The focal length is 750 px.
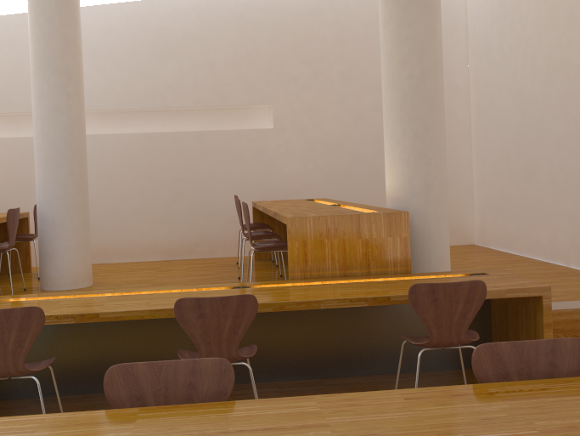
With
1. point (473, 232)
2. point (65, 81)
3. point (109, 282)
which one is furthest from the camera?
point (473, 232)

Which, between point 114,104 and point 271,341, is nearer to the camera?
point 271,341

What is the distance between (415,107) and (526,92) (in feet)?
7.81

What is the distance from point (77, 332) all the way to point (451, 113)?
5359 millimetres

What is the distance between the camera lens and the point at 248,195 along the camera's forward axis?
8.20 meters

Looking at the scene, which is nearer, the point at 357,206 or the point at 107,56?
the point at 357,206

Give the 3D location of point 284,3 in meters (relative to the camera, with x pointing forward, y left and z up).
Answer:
(8.14, 0.07, 2.34)

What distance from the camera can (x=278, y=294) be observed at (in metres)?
4.05

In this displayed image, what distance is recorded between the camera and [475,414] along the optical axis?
1.98 meters

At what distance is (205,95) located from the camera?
8092 millimetres

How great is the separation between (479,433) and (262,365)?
2.82 metres

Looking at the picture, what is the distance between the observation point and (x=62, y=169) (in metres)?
6.12

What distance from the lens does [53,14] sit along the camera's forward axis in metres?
6.04

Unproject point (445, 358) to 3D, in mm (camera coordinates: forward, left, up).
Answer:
(4694, -955, -860)

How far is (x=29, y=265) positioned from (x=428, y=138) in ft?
14.3

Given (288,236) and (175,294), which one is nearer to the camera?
(175,294)

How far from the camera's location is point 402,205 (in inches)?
203

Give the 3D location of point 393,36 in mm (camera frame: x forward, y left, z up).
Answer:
(5110, -707, 1235)

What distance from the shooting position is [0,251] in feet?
19.5

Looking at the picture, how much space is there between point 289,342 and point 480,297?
133cm

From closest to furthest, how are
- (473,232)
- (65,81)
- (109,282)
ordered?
1. (65,81)
2. (109,282)
3. (473,232)

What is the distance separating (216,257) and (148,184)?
3.54 ft

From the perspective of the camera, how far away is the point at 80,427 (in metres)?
1.99
